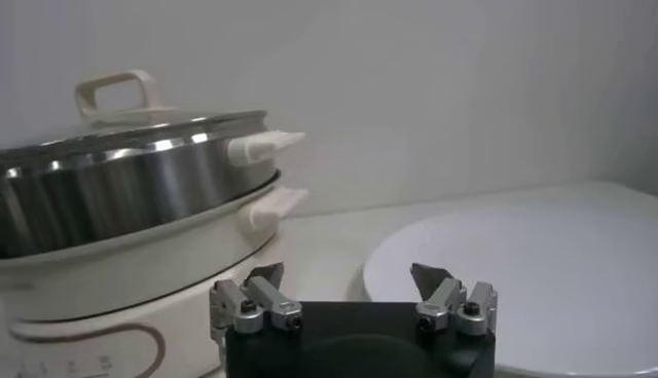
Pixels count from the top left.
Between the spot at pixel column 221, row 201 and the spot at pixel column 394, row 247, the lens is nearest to the spot at pixel column 221, row 201.
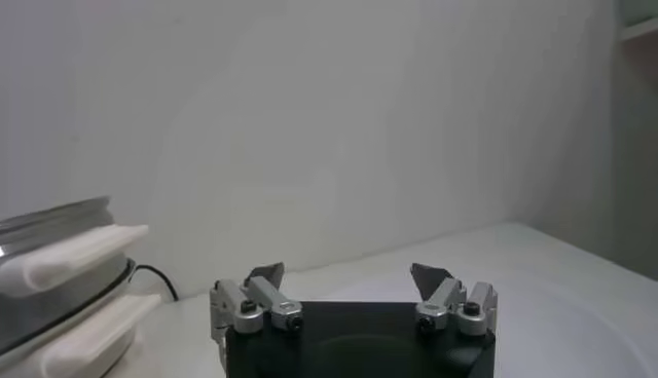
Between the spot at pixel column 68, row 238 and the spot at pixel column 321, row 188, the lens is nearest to the spot at pixel column 68, row 238.
